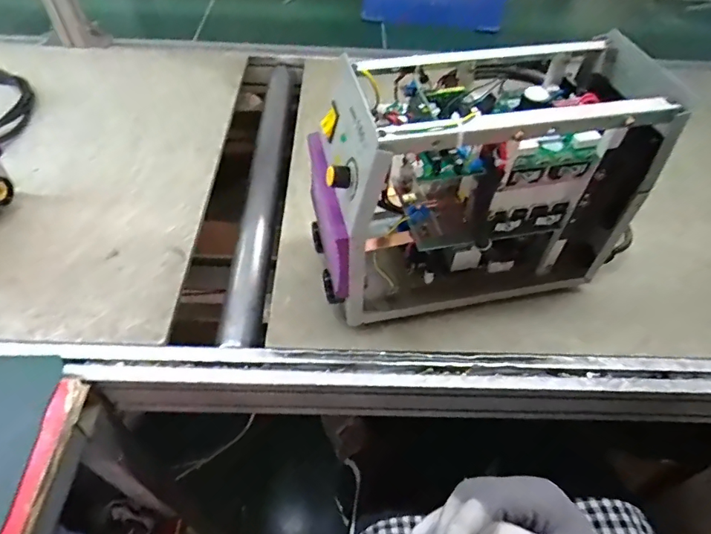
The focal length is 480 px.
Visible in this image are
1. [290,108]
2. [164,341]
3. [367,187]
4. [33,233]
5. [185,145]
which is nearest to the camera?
[367,187]

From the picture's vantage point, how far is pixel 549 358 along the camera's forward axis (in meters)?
0.51

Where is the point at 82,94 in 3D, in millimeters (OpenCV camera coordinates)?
(-442, -280, 771)

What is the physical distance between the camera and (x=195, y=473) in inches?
42.13

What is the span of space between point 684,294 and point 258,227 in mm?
544

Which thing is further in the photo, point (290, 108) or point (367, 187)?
point (290, 108)

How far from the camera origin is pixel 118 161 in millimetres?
681

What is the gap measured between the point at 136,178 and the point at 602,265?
0.62m

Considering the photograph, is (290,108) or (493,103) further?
(290,108)

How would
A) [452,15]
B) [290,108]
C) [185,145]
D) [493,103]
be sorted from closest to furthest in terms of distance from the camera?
[493,103] → [185,145] → [290,108] → [452,15]

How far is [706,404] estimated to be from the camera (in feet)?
1.68

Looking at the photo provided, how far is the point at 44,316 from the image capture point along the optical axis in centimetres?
51.6

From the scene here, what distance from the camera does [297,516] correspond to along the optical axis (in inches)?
42.93

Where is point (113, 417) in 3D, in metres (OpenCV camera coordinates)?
(-0.267, 0.166, 0.524)

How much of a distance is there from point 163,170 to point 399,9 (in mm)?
707

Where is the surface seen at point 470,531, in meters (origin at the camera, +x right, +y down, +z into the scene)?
(0.072, 0.165, 0.297)

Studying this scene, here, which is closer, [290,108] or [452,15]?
[290,108]

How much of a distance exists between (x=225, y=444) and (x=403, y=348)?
0.75 metres

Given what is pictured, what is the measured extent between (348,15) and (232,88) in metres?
0.37

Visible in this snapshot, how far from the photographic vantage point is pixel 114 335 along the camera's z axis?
50.5 centimetres

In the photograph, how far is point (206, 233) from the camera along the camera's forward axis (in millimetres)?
1078

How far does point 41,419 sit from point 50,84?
1.962ft

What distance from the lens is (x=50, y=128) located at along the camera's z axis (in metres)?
0.72
